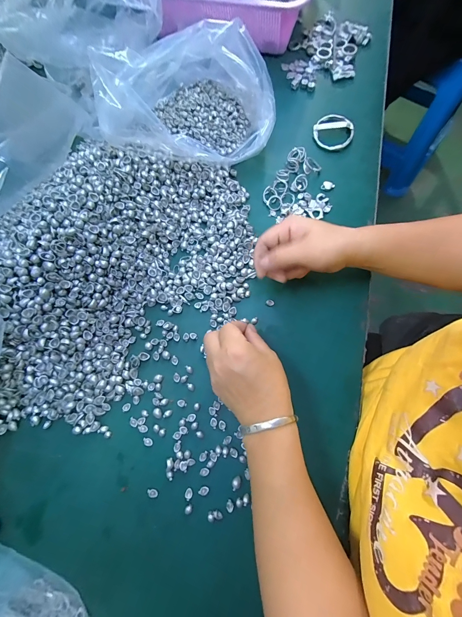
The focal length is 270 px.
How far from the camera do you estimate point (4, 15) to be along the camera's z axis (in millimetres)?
370

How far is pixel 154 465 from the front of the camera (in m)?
0.297

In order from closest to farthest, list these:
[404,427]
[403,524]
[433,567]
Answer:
[433,567]
[403,524]
[404,427]

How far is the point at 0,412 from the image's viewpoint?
0.314 meters

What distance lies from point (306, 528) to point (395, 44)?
109.4 centimetres

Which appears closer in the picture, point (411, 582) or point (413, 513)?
point (411, 582)

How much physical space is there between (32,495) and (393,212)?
4.524 feet

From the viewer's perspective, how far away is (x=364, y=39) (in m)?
0.450

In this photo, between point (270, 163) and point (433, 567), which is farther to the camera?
point (270, 163)

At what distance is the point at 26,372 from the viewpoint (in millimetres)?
307

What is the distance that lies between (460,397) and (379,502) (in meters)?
0.096

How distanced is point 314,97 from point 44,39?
0.406m

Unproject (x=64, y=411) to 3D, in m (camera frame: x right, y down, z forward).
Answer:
(-0.195, 0.119, 0.311)

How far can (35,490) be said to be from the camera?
11.74 inches

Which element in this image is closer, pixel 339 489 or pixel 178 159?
pixel 339 489

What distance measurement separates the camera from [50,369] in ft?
1.018

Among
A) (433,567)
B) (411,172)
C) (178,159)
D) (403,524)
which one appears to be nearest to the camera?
(433,567)

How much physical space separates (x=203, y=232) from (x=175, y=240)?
0.137 ft

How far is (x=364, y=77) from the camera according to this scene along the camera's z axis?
437mm

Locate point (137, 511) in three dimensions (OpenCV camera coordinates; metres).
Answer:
(-0.101, 0.218, 0.287)

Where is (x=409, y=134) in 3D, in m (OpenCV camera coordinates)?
(0.828, -0.808, 1.236)

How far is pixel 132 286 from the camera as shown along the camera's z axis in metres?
0.345

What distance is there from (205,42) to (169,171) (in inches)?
6.51
